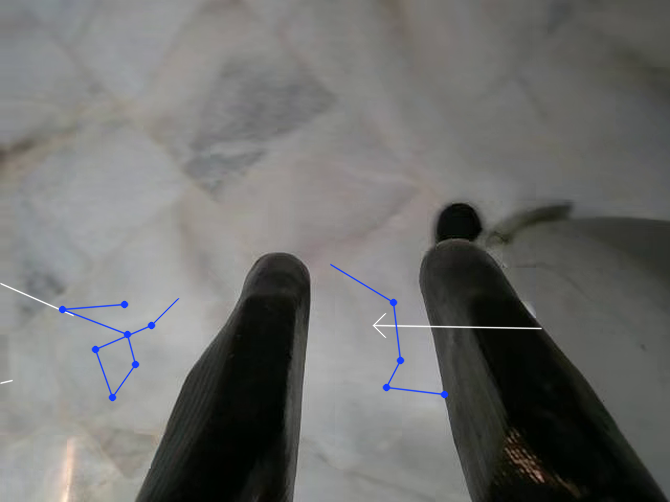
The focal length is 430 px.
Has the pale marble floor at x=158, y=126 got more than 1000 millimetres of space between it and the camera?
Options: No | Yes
No
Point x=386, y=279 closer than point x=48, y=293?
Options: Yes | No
Yes
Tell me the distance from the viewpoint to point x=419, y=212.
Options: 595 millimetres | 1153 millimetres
595 millimetres
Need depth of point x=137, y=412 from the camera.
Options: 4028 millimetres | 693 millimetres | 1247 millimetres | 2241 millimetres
693 millimetres
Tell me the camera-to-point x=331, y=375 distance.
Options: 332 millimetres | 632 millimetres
632 millimetres
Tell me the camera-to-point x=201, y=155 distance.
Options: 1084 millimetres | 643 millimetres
643 millimetres
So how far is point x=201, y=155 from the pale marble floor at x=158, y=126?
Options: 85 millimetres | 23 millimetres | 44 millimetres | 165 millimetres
85 millimetres
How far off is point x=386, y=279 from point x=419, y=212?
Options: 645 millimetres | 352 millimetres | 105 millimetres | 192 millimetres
105 millimetres
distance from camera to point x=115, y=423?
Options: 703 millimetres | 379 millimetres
703 millimetres
